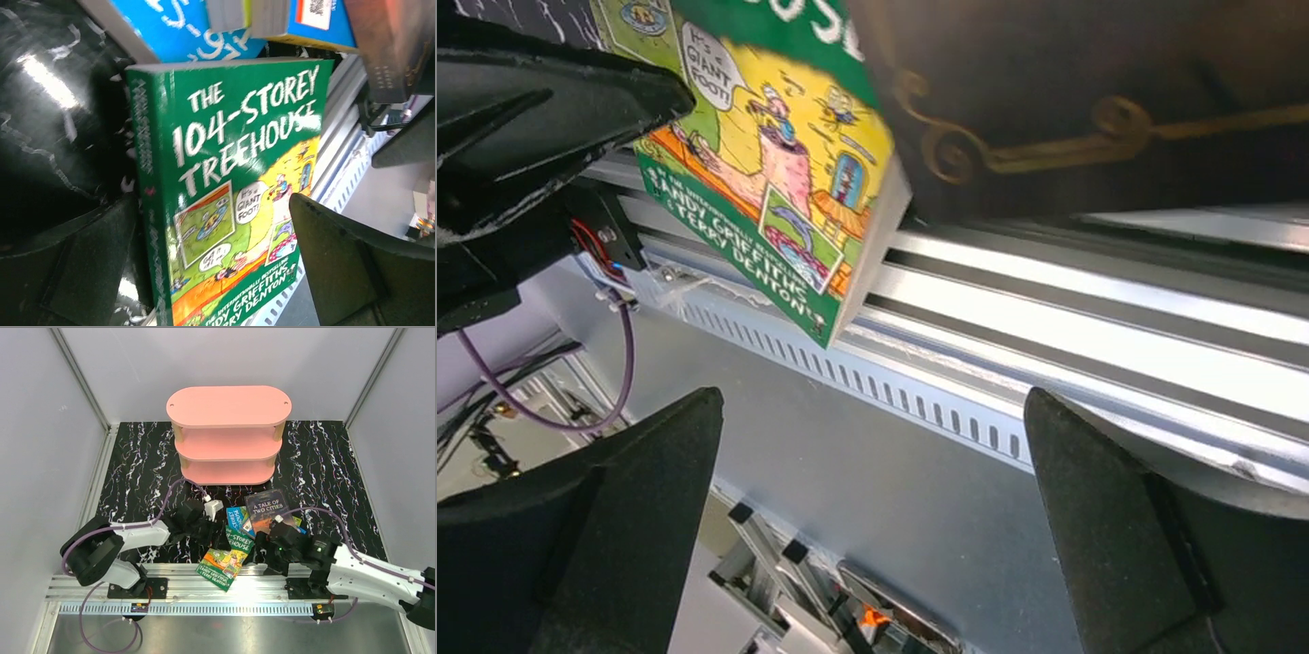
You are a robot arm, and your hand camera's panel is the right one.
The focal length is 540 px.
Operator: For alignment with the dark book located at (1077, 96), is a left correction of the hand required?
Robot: no
